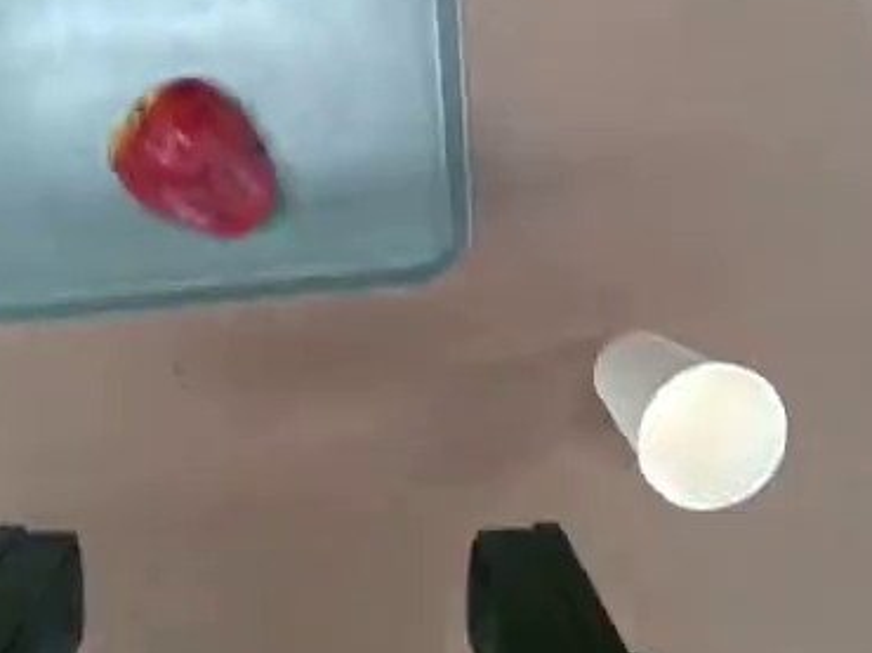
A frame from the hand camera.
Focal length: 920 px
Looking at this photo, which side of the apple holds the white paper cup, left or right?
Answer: Right
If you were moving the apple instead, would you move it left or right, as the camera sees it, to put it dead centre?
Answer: Right
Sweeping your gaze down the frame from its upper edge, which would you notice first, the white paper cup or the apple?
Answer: The apple
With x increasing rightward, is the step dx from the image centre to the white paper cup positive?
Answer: Yes
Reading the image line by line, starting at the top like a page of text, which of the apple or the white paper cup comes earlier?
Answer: The apple
